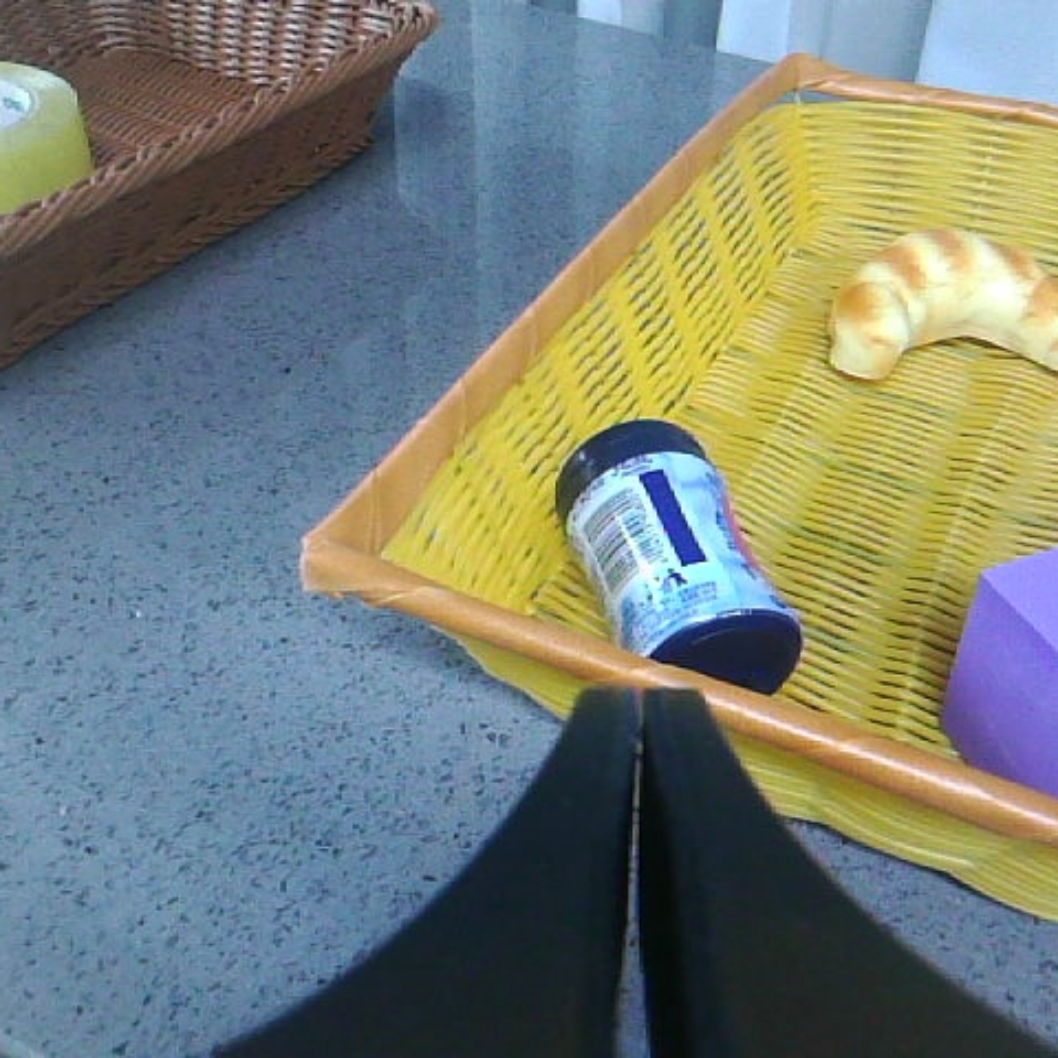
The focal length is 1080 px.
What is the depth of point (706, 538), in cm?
27.3
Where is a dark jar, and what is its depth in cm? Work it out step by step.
Location: (673, 556)
Opposite edges: (604, 606), (739, 533)
Span in pixels = √((739 − 604)² + (606 − 533)²) = 153 px
Physical span ≈ 4.0 cm
Depth = focal length × physical span ÷ span in pixels = 1080 × 4.0 ÷ 153 = 28.2 cm
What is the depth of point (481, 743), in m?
0.296
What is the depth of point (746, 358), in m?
0.431
